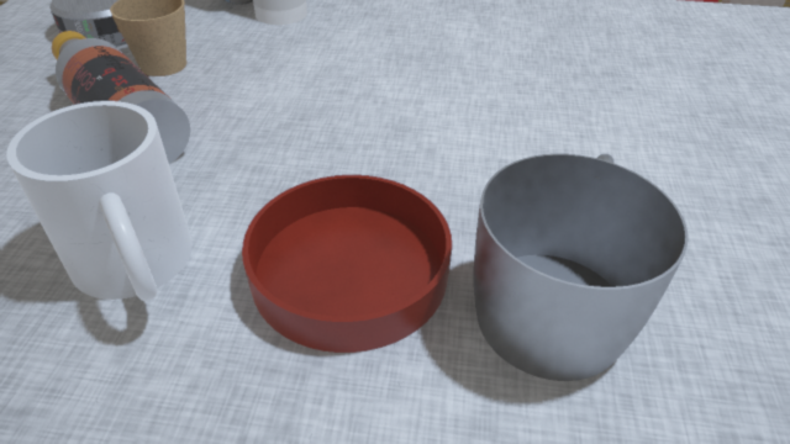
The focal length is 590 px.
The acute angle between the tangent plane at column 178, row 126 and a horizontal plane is 90°.
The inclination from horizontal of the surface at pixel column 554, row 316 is 88°.
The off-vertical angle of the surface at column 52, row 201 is 0°.
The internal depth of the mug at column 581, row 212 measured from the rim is 70 mm.
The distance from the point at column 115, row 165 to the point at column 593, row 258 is 260 mm.
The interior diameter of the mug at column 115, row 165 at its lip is 63 mm.
